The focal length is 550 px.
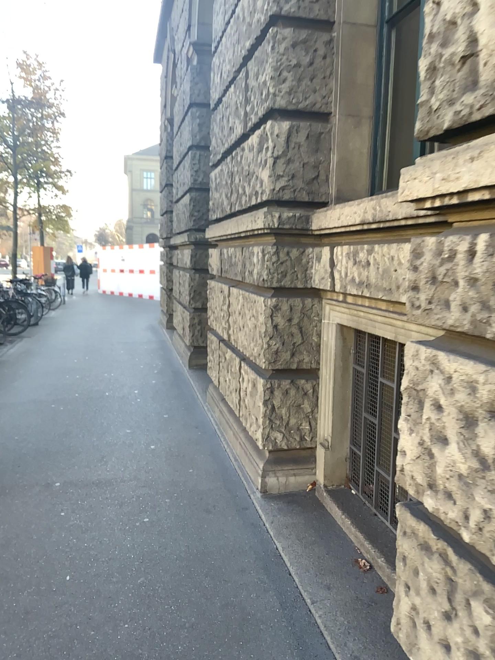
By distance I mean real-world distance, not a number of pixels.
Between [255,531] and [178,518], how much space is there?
1.56 ft

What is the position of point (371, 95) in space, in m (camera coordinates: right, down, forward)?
(0.73, -1.32, 3.20)

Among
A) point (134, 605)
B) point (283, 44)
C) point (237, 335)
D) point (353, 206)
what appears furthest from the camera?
point (237, 335)

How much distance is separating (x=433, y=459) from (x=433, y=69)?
105cm

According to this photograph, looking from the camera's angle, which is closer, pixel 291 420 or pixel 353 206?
pixel 353 206

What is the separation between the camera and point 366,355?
307 centimetres

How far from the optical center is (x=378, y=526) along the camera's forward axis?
2838 millimetres

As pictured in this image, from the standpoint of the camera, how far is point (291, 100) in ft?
10.7

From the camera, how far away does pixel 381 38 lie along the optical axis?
124 inches

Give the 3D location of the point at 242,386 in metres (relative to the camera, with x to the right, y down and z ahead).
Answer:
(-0.03, 0.45, 3.90)

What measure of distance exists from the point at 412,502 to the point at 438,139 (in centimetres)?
104

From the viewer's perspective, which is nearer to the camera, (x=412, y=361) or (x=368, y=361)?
(x=412, y=361)

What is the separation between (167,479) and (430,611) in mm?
2472

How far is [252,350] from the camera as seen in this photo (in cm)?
371

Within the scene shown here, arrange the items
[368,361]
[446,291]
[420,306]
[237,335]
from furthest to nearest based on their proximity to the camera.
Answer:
[237,335], [368,361], [420,306], [446,291]

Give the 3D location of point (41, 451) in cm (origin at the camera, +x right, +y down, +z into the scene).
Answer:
(-160, 100, 429)

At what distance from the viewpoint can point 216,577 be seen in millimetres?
2594

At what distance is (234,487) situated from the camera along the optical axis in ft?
11.9

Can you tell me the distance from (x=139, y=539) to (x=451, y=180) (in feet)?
8.01

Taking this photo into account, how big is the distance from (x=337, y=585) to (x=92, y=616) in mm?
1076

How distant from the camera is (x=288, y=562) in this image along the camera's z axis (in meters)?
2.69

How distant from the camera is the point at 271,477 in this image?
348 cm

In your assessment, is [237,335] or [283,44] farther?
[237,335]
